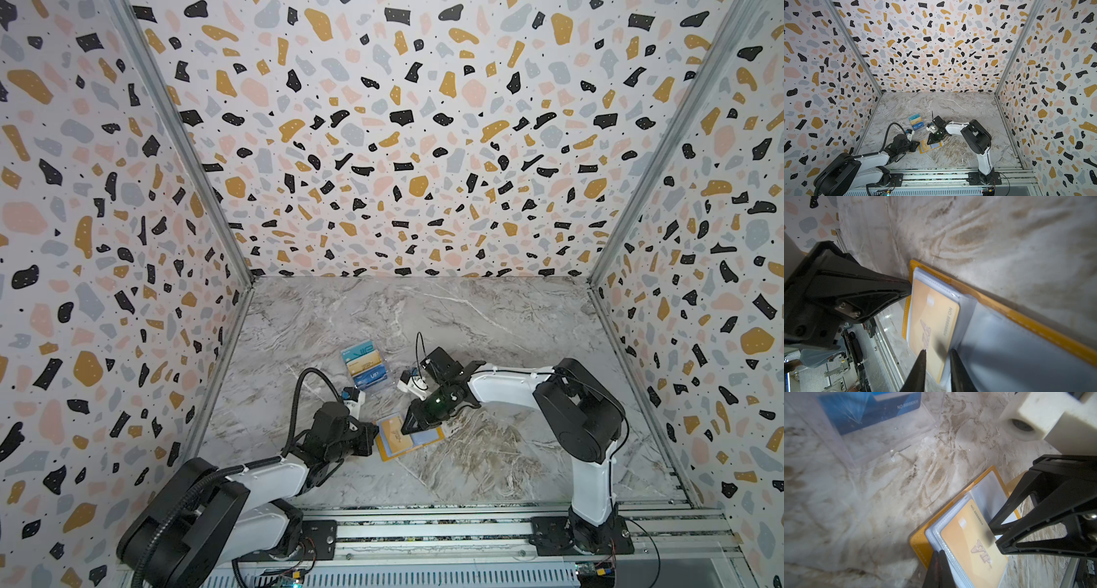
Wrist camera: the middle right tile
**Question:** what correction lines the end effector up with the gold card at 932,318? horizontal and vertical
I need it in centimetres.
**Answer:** 0.3cm to the left and 2.7cm up

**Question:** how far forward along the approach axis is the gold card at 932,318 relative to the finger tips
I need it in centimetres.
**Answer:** Approximately 1.3cm

